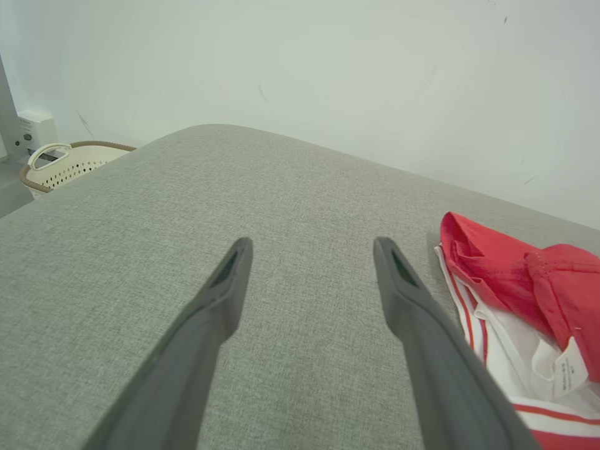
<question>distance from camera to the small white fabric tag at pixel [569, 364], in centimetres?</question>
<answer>~16.9 cm</answer>
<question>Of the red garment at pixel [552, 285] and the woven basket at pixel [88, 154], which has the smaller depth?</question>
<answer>The red garment</answer>
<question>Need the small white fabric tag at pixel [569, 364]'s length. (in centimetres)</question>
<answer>~3.0 cm</answer>
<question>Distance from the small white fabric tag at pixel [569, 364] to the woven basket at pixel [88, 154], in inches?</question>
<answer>~34.6 in</answer>
